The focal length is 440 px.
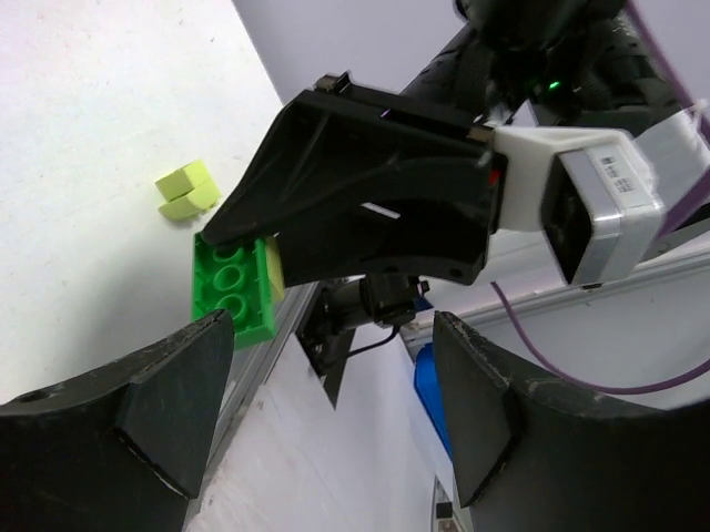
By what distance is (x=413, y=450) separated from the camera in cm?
77.6

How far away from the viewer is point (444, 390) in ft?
0.425

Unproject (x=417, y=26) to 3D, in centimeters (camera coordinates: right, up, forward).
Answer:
(11.1, 38.1, 67.4)

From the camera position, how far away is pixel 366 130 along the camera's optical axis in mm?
187

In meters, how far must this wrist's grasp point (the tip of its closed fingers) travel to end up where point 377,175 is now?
0.063

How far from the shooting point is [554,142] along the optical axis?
0.554ft

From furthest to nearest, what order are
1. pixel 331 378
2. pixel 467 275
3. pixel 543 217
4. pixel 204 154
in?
pixel 331 378 > pixel 204 154 > pixel 467 275 > pixel 543 217

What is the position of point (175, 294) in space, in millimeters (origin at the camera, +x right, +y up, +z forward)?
(-140, -20, 357)

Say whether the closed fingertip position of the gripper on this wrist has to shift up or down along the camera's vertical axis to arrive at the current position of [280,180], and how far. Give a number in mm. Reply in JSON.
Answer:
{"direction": "up", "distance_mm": 57}

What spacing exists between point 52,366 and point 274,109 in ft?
1.693

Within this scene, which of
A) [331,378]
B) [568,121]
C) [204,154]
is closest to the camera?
[568,121]

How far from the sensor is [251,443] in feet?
1.247

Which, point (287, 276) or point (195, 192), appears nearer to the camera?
point (287, 276)

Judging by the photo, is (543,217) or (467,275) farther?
(467,275)

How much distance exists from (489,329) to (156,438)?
2.941ft

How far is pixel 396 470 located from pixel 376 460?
0.081m

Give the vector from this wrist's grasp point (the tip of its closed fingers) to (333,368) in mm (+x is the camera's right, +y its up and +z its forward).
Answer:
(-12, -113, 426)

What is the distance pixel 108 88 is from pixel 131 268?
0.518 ft

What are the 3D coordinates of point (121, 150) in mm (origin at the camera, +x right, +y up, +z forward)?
(-182, 97, 348)

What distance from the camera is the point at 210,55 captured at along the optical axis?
1.745 ft

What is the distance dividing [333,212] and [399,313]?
1.177ft

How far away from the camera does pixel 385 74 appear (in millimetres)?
710

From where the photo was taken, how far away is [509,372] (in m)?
0.089

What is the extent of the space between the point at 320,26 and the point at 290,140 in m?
0.585

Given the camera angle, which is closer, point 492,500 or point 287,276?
point 492,500

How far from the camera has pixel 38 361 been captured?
0.242 m

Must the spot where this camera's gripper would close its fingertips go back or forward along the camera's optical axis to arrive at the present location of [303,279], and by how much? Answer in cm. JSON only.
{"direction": "forward", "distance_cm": 7.0}
